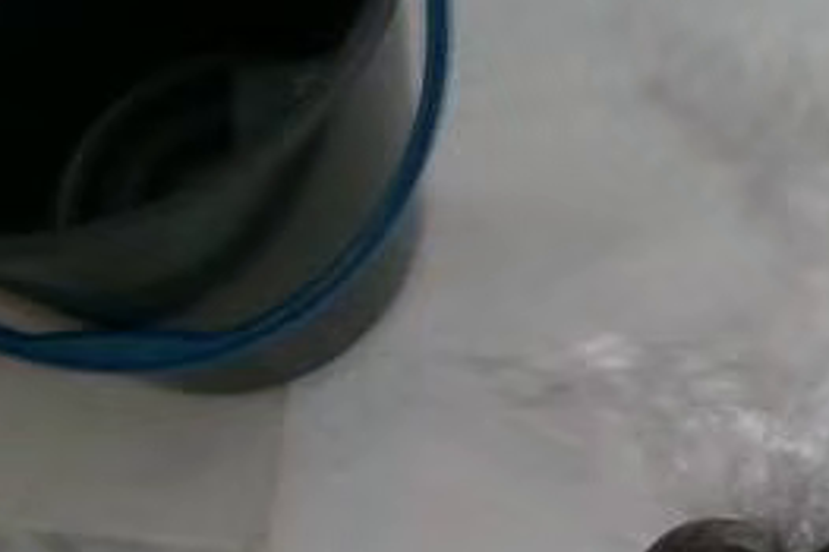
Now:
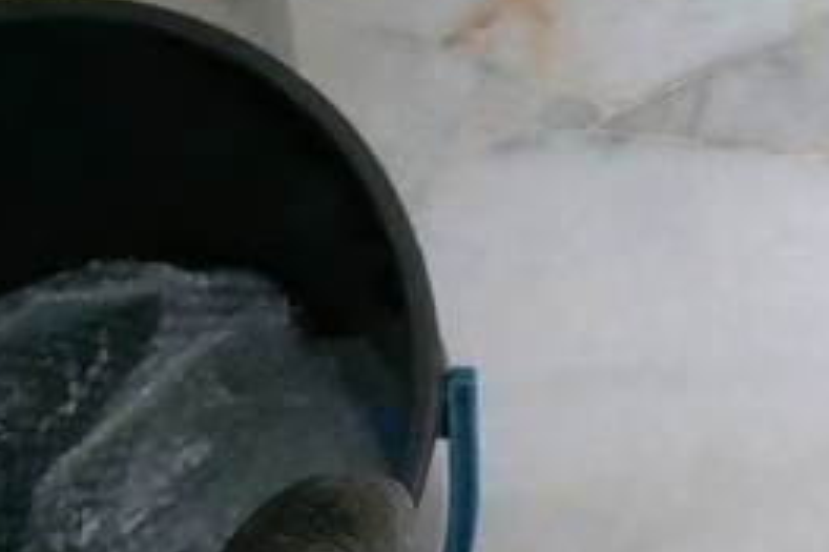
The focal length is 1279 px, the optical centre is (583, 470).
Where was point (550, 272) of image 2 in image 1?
[525, 5]
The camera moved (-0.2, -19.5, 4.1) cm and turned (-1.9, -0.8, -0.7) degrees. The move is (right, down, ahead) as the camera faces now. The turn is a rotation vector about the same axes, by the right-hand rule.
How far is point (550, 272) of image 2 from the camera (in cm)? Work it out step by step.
In image 1: (525, 5)
Lens distortion: small
Without the rotation = (525, 5) rotated by (1.9, 0.8, 0.7) degrees = (548, -44)
Parallax in y = -44 − 272 = -316 px
Pixels from centre = -44 − 470 = -514 px
Depth = (focal length × move down − pixels from centre × move ahead) ÷ parallax = (1279 × (-19.5) − (-514) × 4.1) ÷ (-316) = (-24940.5 − (-2107.4)) ÷ (-316) = -22833.1 ÷ (-316) = 72.3 cm
